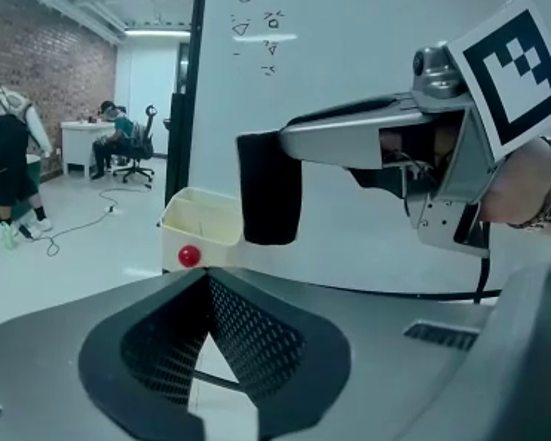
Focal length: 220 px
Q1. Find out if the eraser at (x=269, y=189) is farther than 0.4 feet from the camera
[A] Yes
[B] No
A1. [A]

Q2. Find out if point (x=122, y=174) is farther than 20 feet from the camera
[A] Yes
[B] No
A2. [B]

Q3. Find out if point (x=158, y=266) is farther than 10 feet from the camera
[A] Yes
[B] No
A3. [B]

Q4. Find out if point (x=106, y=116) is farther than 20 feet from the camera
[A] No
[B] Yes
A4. [A]

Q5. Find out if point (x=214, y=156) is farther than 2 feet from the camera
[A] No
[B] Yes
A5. [A]

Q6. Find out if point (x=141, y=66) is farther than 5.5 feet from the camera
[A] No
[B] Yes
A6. [B]

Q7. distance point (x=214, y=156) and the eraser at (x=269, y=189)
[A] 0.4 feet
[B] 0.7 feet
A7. [B]

